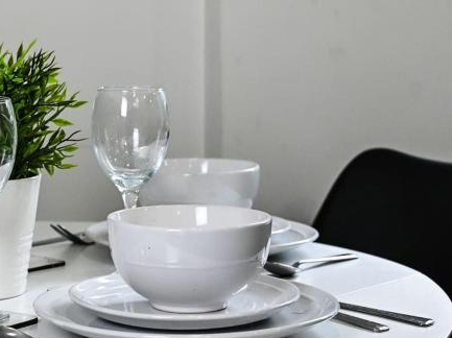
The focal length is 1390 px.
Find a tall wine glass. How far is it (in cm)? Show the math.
Pixel: (129, 136)
Edge pixels: (129, 208), (131, 87)
Size in the image = √((131 − 129)² + (208 − 87)²) = 121 px
Actual size ≈ 12.9 cm
Depth = focal length × actual size ÷ size in the image = 1390 × 12.9 ÷ 121 = 148.2 cm
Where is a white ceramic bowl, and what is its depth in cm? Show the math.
Pixel: (189, 254)
Edge pixels: (112, 254), (266, 251)
Size in the image = √((266 − 112)² + (254 − 251)²) = 154 px
Actual size ≈ 13.4 cm
Depth = focal length × actual size ÷ size in the image = 1390 × 13.4 ÷ 154 = 120.9 cm
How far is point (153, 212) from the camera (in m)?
1.311
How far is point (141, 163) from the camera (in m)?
1.485
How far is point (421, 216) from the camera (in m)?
1.977
